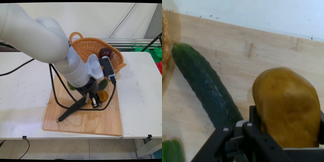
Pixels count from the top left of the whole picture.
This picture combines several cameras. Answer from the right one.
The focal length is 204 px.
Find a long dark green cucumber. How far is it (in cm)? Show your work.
Position in the image: (207, 88)
Edge pixels: (193, 91), (218, 76)
Apparent size = √((218 - 193)² + (91 - 76)²) = 29 px
Actual size ≈ 4.0 cm
Distance = focal length · actual size / apparent size = 204 · 4.0 / 29 = 28.1 cm
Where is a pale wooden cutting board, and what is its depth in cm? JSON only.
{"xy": [249, 47], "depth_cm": 31.7}
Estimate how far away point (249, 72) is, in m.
0.31
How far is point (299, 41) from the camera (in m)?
0.31
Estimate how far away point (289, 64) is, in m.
0.30
